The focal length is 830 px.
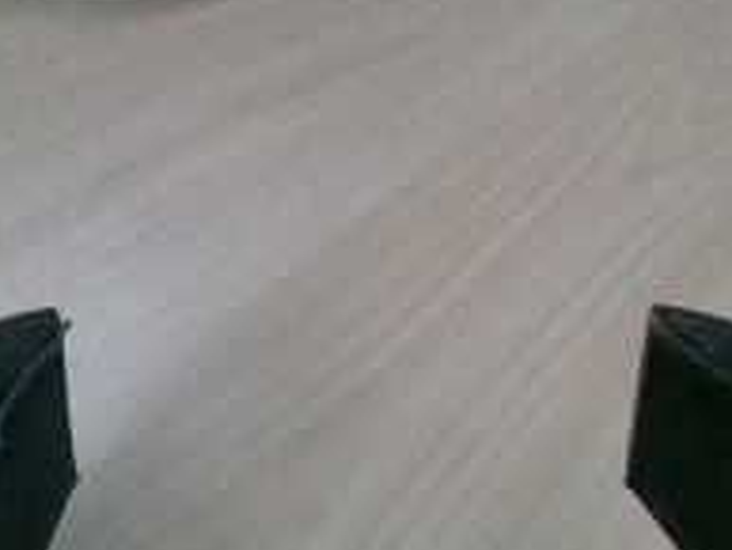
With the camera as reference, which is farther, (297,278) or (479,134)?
(479,134)

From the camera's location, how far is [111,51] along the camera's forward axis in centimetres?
17.8

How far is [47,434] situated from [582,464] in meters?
0.119

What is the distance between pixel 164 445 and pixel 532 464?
75mm

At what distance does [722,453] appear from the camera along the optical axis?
0.084 meters

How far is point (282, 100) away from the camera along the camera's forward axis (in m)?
0.192

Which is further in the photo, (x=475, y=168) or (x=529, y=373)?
(x=475, y=168)

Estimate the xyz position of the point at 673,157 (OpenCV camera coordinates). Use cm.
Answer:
(8.5, -3.3, 24.4)

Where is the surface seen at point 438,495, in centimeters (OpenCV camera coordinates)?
(1.3, 4.1, 15.6)

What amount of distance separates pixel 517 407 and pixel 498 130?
78 mm

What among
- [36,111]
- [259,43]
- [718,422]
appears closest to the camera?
[718,422]

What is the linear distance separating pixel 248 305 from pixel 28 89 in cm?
6.4

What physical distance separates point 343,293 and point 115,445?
0.058m

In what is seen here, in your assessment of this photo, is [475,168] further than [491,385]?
Yes

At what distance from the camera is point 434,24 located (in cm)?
23.0

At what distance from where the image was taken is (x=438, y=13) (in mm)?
233

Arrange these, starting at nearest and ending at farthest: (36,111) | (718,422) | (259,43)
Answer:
(718,422) < (36,111) < (259,43)

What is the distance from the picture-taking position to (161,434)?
139mm

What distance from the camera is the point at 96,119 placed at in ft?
0.547

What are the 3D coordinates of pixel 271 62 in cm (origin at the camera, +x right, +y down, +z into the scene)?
(-2.3, -5.0, 19.7)

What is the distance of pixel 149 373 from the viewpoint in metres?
0.144

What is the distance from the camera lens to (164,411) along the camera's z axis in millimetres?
141

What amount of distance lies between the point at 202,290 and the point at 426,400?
1.95 inches
